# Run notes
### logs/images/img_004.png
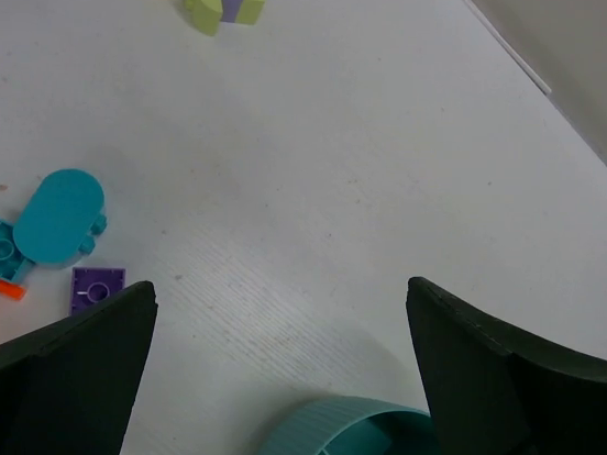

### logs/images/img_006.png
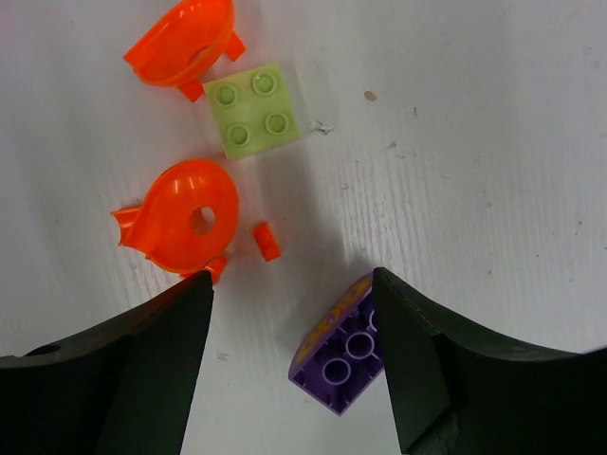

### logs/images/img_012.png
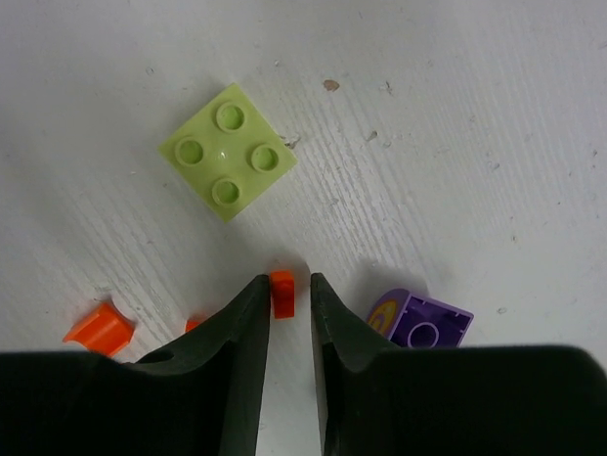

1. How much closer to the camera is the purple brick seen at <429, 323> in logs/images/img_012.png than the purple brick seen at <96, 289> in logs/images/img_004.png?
13 centimetres.
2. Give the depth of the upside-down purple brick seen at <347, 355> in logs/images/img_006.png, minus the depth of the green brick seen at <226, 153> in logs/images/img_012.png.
5 centimetres.
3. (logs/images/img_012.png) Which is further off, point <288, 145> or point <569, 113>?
Point <569, 113>.
